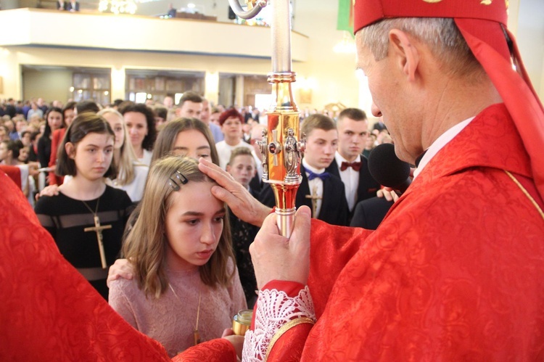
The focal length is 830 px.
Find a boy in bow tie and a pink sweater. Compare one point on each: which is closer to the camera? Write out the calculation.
Boy in bow tie: pixel (353, 157), depth ~ 386.6 cm
Pink sweater: pixel (178, 308), depth ~ 213.6 cm
Depths: 213.6 < 386.6
Answer: pink sweater
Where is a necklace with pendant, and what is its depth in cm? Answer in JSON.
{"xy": [98, 231], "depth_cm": 268.3}
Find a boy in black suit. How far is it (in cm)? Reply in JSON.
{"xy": [316, 175], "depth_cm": 347.3}
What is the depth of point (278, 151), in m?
1.67
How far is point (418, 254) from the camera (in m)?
1.47
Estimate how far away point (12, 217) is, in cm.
146.9
